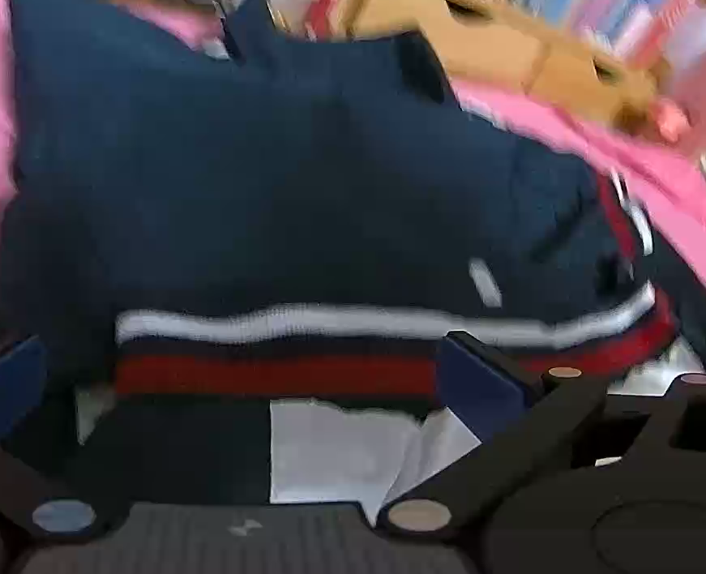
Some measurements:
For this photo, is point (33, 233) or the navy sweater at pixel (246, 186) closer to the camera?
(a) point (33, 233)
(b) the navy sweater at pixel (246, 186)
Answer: a
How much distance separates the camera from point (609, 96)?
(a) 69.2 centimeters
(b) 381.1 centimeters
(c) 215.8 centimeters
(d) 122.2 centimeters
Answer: a
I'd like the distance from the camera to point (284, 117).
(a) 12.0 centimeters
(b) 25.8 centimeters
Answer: b
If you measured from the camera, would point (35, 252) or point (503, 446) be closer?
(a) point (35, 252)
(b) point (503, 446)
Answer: b
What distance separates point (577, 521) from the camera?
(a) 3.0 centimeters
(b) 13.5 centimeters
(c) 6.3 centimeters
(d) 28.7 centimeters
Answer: c
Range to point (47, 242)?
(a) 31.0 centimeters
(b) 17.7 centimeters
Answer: b
